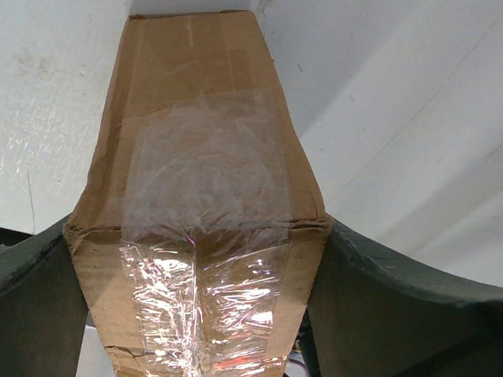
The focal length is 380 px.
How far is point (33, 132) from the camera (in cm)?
27.1
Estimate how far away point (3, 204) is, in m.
0.313
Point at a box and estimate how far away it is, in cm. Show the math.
Location: (199, 224)
Endpoints: (82, 194), (320, 194)
Apparent size = 320 − 82 = 238 px
Real size ≈ 7.2 cm
Distance = focal length × real size / apparent size = 380 × 7.2 / 238 = 11.5 cm
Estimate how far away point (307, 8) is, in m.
0.241
